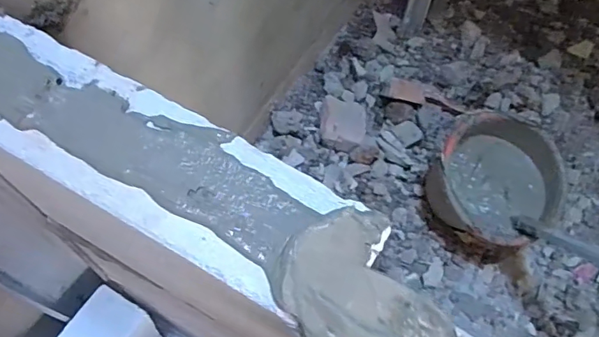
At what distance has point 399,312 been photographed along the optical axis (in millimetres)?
269

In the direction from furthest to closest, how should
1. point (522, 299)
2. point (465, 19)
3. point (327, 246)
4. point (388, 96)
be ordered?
point (465, 19), point (388, 96), point (522, 299), point (327, 246)

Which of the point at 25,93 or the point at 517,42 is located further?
the point at 517,42

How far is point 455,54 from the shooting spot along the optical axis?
1267 mm

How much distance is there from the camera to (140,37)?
51.8cm

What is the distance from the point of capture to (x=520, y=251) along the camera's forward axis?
103.0 centimetres

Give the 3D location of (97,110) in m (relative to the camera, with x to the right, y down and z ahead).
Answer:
(-0.117, -0.033, 0.277)

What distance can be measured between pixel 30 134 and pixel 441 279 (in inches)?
34.45

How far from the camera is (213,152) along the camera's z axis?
271mm

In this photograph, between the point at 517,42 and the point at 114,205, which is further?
the point at 517,42

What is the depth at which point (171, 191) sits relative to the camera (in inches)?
10.21

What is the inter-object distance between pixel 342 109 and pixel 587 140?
1.884ft

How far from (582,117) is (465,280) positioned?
50.5 cm

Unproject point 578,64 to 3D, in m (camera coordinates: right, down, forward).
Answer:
(0.709, -0.266, 1.302)

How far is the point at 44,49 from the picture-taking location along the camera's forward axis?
0.295m

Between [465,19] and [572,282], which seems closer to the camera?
[572,282]

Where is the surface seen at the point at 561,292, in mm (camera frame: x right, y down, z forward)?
(525, 248, 1029)

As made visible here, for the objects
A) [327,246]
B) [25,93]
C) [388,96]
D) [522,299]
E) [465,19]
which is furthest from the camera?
[465,19]

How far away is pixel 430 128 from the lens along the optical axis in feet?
3.824

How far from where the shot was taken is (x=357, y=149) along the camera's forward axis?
1.075 metres

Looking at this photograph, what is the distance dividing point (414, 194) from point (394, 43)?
1.449 ft

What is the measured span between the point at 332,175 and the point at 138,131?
2.579 ft

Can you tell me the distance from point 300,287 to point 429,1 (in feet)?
3.929
